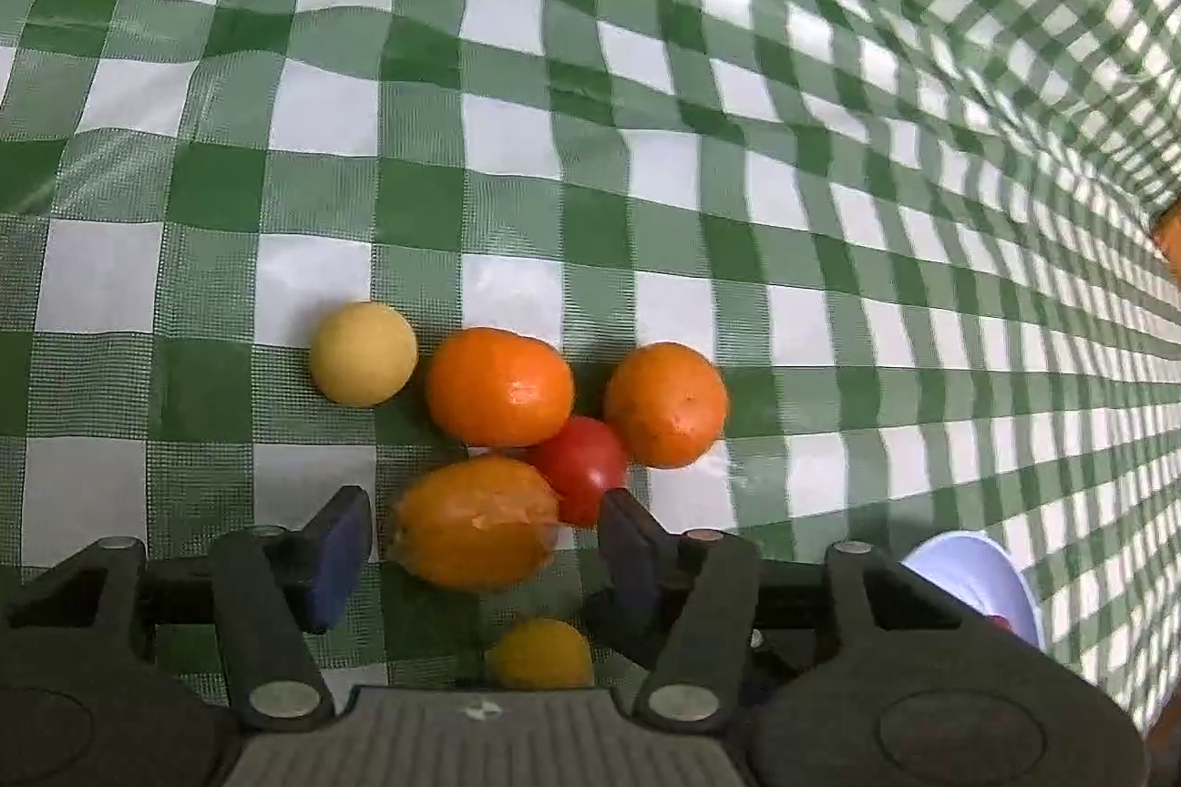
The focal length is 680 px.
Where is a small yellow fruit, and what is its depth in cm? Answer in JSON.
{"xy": [362, 352], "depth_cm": 16.5}
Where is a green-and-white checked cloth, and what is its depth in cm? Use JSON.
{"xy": [823, 61], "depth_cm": 31.7}
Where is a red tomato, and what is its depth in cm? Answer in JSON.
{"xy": [585, 460], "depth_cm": 18.1}
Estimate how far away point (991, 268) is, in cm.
33.3
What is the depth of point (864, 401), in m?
0.25
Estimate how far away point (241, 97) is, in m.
0.19
